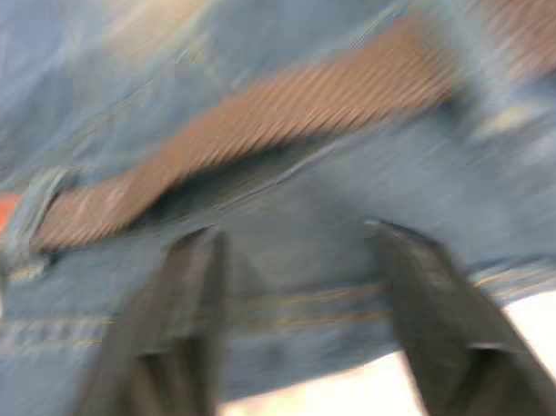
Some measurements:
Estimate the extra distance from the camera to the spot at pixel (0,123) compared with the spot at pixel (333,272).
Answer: Approximately 9 cm
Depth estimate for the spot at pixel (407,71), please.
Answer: Approximately 10 cm
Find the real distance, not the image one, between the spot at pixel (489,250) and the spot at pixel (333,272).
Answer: Approximately 4 cm
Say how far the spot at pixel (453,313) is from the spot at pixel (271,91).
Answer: Approximately 8 cm
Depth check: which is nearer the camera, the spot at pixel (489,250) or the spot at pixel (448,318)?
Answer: The spot at pixel (448,318)
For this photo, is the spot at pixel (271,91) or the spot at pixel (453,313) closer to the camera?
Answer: The spot at pixel (453,313)
